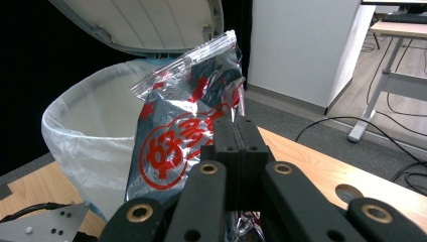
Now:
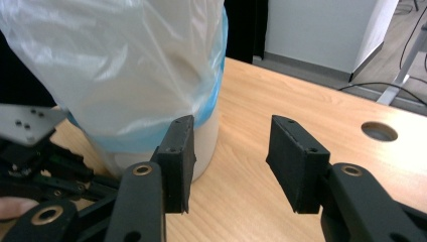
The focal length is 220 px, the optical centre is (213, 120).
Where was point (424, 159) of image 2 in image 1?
hidden
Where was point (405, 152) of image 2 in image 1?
hidden
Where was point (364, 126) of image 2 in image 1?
[337, 188]
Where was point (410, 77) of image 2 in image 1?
[376, 112]
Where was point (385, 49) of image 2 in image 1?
[354, 84]
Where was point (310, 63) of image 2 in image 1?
[289, 96]
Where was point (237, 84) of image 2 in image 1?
hidden
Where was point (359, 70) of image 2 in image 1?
[332, 104]
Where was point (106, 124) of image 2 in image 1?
hidden
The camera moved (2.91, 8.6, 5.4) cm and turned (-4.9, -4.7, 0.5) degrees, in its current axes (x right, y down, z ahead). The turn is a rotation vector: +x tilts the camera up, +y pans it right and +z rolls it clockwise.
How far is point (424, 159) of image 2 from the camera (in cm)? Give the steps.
Same point in image 1: hidden, so can't triangulate
Depth: about 30.1 cm
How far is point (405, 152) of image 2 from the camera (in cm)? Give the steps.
Same point in image 1: hidden, so can't triangulate
Depth: about 31.3 cm
